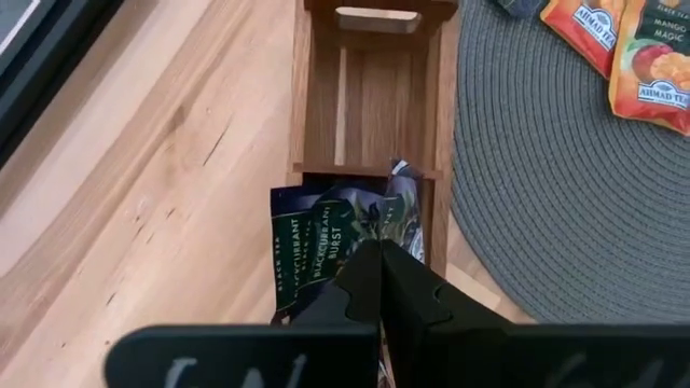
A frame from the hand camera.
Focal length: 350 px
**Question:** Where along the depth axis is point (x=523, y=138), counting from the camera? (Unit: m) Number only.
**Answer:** 0.218

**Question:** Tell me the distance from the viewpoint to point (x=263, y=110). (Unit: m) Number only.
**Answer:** 0.210

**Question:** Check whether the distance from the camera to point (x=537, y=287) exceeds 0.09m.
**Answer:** yes

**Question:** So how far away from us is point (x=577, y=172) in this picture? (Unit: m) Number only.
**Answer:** 0.220

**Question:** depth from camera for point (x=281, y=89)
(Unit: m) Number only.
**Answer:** 0.210

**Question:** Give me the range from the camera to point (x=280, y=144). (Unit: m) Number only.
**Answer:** 0.210

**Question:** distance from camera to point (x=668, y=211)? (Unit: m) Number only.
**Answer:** 0.223

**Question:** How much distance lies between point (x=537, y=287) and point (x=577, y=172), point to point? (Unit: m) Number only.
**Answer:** 0.077

